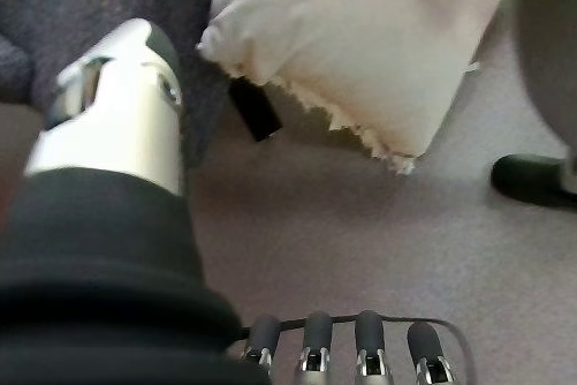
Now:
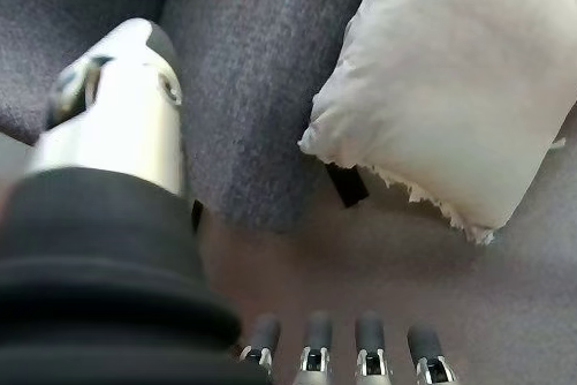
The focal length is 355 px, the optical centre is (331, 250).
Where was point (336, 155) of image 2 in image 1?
[247, 64]
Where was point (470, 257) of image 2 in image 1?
[391, 188]
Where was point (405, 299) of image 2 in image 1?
[330, 236]
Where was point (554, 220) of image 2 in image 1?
[468, 145]
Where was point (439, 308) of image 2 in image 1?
[364, 242]
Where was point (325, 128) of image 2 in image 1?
[232, 26]
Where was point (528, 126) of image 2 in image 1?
[449, 40]
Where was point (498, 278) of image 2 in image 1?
[418, 207]
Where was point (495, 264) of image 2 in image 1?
[416, 193]
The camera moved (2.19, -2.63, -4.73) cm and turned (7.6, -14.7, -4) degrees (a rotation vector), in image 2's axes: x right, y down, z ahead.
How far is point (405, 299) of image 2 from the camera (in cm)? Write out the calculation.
Same point in image 1: (330, 236)
Lens distortion: small
Corrected for the turn = (330, 236) rotated by (-7.6, 14.7, 4) degrees = (423, 287)
Shift in x = 423 - 405 = 18 px
Pixels from centre = 423 - 331 = 92 px
Depth = (focal length * move right - pixels from centre * move ahead) / shift = (355 * 2.19 - 92 * (-4.73)) / 18 = (777.45 - (-435.16)) / 18 = 1212.61 / 18 = 67.4 cm
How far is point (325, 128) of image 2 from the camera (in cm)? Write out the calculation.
Same point in image 1: (232, 26)
Lens distortion: too large to triangulate
Estimated depth ≈ 47.0 cm
